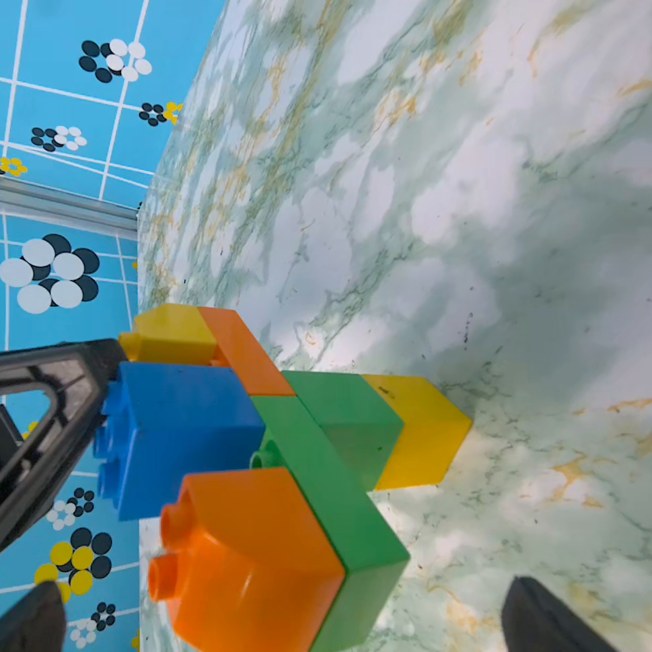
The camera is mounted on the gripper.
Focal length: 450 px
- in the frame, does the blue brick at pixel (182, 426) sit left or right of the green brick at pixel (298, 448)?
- left
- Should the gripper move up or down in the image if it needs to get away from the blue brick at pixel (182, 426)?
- down
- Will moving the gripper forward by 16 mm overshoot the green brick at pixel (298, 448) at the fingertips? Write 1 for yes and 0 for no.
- 0
